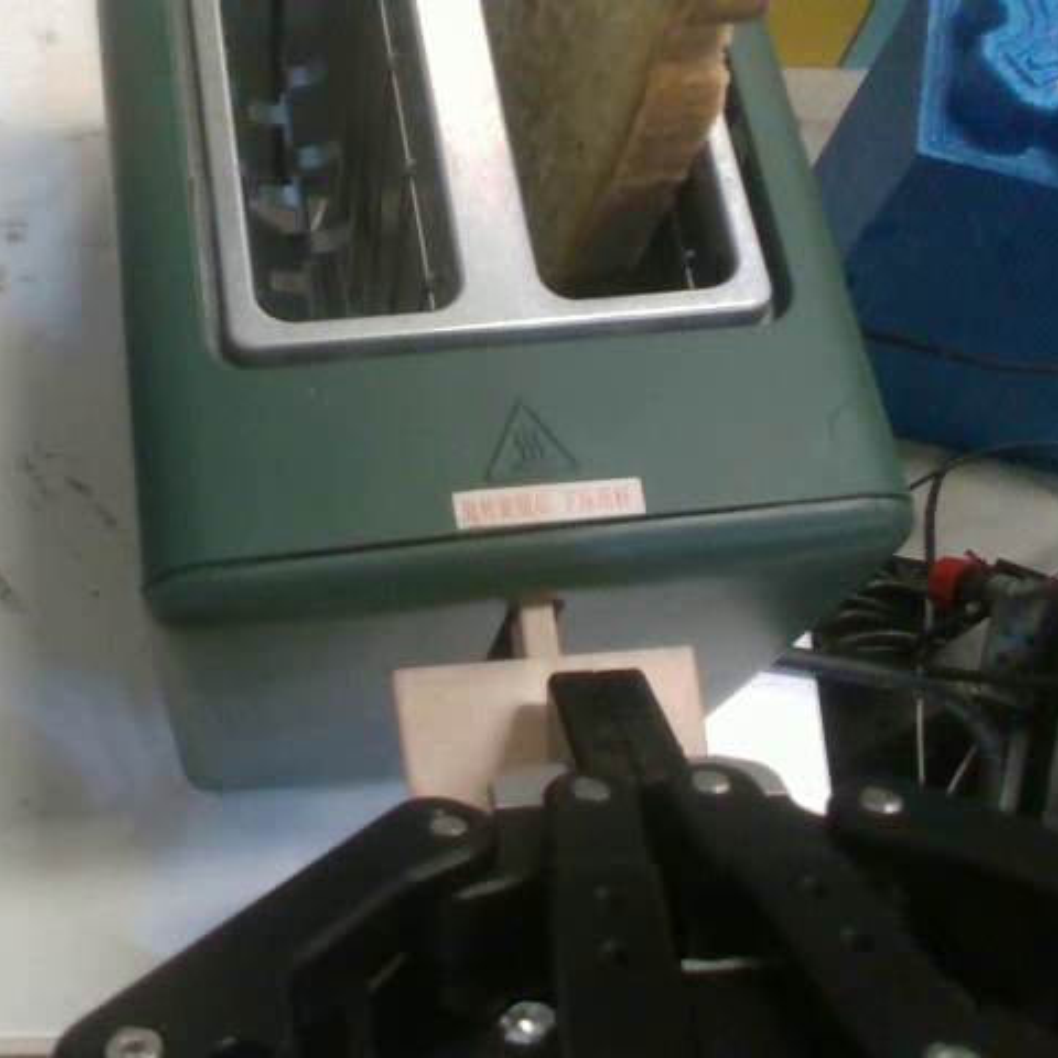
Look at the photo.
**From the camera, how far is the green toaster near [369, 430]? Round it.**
About 21 cm from the camera.

